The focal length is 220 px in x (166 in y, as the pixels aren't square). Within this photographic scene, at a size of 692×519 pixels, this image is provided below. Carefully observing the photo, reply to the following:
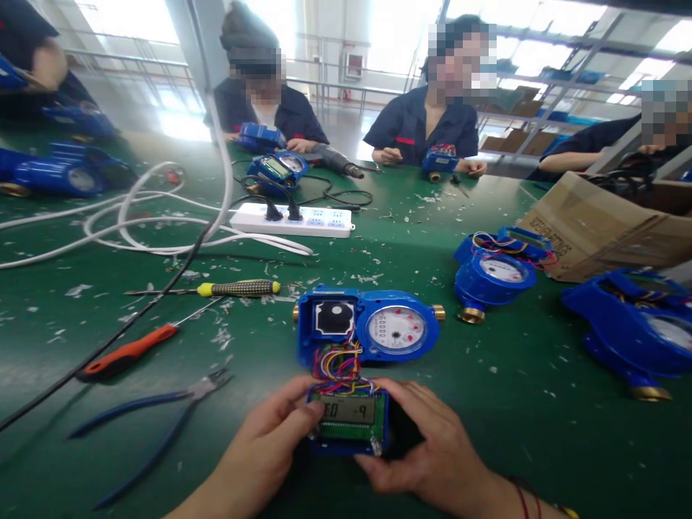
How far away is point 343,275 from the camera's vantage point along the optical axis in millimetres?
388

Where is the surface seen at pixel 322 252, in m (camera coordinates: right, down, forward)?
(-0.043, -0.019, 0.434)

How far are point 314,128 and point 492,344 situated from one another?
125.5 cm

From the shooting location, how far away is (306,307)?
9.24 inches

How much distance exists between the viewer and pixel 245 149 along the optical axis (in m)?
0.830

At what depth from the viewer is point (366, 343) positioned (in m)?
0.224

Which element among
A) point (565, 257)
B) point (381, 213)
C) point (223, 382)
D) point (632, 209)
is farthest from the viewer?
point (381, 213)

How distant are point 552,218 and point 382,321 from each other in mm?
468

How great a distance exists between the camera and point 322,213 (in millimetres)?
495

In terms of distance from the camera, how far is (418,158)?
98.8 cm

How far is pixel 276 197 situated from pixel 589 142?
118.3 cm

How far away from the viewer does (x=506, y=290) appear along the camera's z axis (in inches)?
10.80

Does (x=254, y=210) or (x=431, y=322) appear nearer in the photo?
(x=431, y=322)

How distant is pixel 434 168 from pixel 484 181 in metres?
0.304

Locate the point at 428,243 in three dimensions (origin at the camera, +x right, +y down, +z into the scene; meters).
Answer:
(0.183, -0.048, 0.480)

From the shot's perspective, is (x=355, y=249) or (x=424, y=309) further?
(x=355, y=249)

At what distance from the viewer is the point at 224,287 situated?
0.332m

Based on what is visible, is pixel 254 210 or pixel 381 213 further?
pixel 381 213

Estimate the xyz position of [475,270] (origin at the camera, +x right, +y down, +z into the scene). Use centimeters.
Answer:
(17.6, 2.0, 28.8)

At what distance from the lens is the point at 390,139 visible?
92.1cm

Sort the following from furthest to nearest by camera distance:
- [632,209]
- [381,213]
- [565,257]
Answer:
[381,213] → [565,257] → [632,209]

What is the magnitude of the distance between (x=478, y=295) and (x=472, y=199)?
52.7 centimetres

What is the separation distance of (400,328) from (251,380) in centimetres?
18.2
